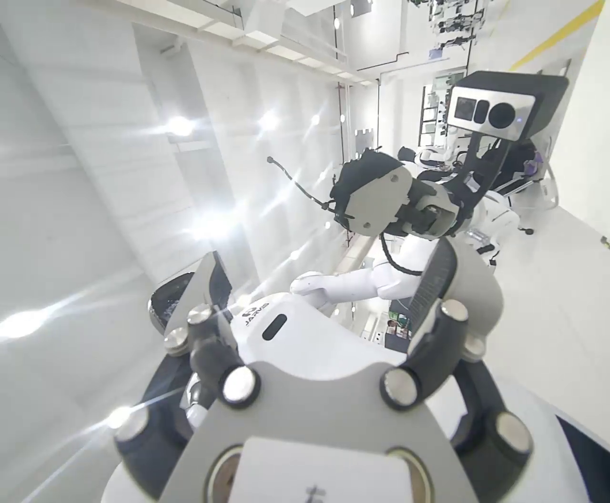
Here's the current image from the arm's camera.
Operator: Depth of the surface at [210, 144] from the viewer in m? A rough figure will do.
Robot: 4.6
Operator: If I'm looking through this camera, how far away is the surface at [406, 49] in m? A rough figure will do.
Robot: 6.4
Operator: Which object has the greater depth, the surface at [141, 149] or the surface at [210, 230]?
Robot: surface at [210, 230]
